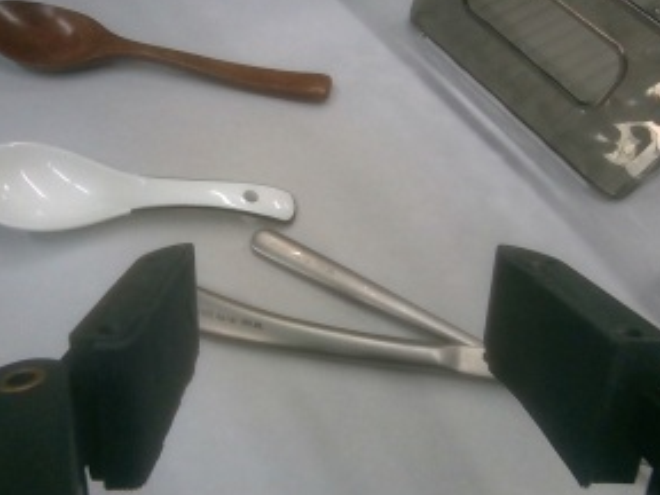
1. Checking: how far is the spot at 237,143 from my camera right now (mm)?
236 millimetres.
2. Checking: how far is the spot at 12,3 from my camera right now (mm)?
237 millimetres.
3. Checking: how far is the spot at 97,383 from my camera right now (mm)?
65 millimetres.
4. Checking: how far is the spot at 457,202 from my camera right now (mm)?
231 millimetres.
5. Checking: how far is the spot at 342,294 from my camera right now (mm)?
205 millimetres.
6. Checking: how far is the spot at 257,443 from my camera right now (mm)?
177 millimetres.
